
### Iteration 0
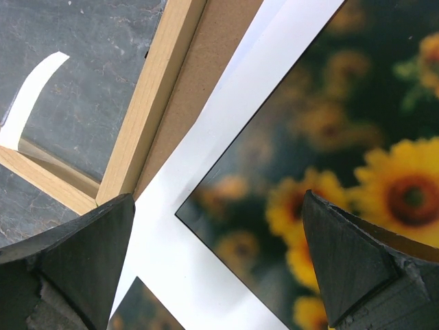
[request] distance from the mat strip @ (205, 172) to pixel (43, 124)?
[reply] Roughly 135 millimeters.

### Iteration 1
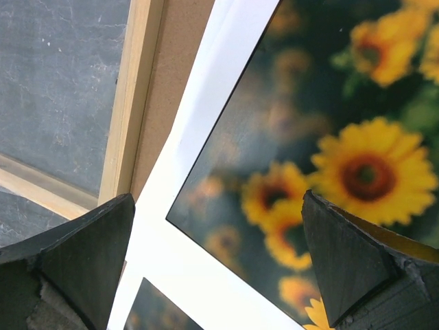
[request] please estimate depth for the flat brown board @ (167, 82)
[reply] Roughly 194 millimeters.
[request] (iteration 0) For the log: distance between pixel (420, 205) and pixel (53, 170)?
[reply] Roughly 222 millimeters.

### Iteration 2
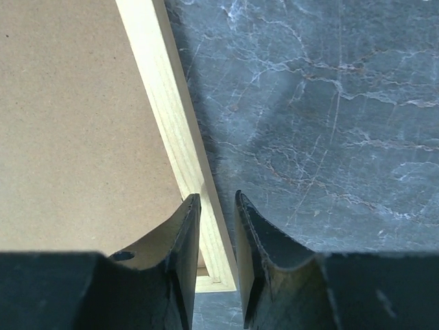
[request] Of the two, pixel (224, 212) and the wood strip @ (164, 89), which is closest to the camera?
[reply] The wood strip @ (164, 89).

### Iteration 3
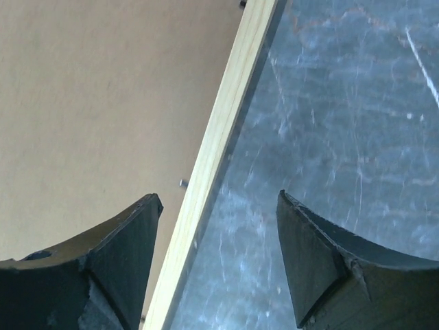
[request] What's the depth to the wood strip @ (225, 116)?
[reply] Roughly 198 millimeters.
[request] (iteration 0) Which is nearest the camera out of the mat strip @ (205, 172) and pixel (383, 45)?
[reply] Pixel (383, 45).

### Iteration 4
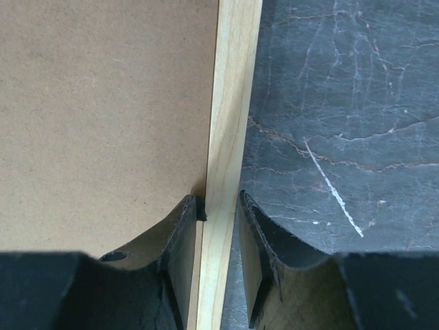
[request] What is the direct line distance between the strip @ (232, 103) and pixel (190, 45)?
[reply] Roughly 29 millimeters.
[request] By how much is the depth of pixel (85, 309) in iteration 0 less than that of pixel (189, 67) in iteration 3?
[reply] 99 millimeters.
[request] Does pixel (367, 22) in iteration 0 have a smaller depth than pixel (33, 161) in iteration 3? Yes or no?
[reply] Yes.
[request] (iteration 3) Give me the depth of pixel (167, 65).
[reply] Roughly 197 millimeters.
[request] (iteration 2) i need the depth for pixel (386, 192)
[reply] Roughly 159 millimeters.
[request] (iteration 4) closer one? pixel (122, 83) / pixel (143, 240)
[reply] Pixel (143, 240).
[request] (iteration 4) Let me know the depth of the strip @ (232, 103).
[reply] Roughly 126 millimeters.
